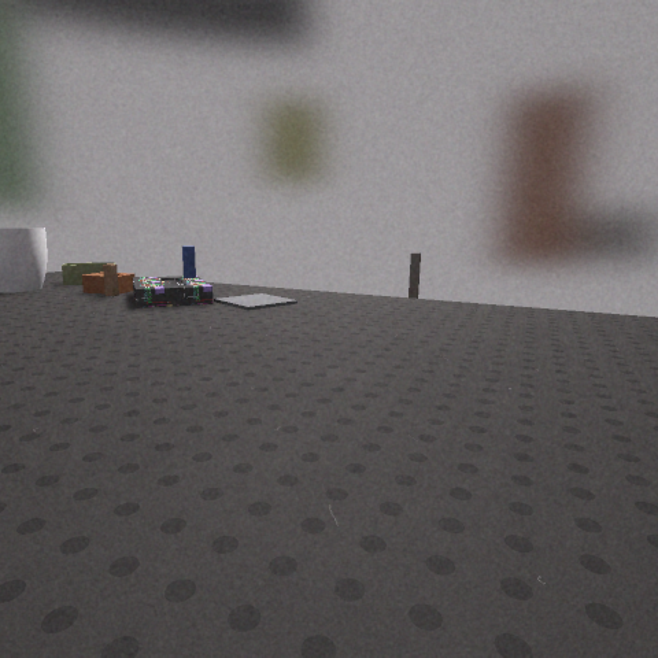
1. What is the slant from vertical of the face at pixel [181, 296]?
0 deg
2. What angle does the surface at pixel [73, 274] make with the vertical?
0 deg
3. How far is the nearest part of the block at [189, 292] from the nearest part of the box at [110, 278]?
2.5cm
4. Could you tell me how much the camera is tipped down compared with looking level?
13 deg
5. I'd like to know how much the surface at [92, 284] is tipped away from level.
90 deg
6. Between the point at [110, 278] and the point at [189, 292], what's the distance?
18.2cm
